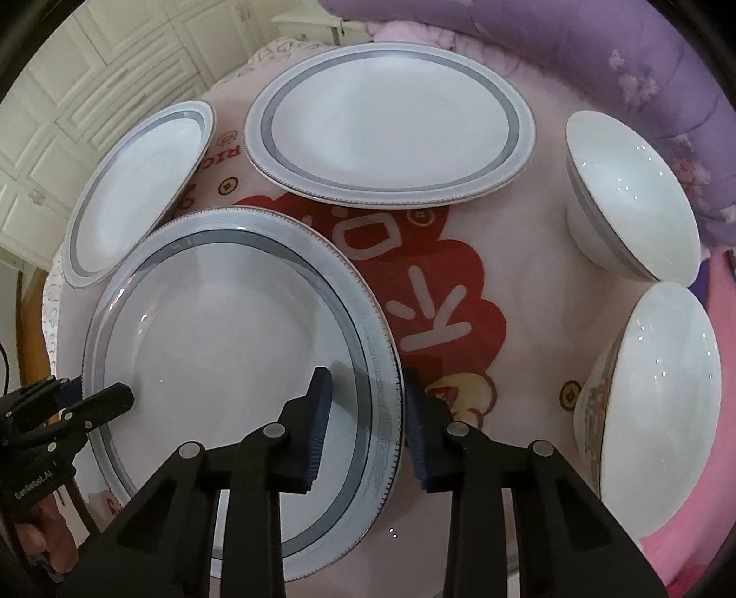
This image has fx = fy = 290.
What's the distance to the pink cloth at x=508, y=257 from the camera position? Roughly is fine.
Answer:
14 cm
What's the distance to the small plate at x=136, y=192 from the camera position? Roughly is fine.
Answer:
20 cm
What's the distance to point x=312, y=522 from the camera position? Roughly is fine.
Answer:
10 cm
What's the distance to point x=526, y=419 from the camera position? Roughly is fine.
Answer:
12 cm
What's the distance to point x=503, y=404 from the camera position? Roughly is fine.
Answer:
12 cm
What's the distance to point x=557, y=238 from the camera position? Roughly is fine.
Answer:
14 cm
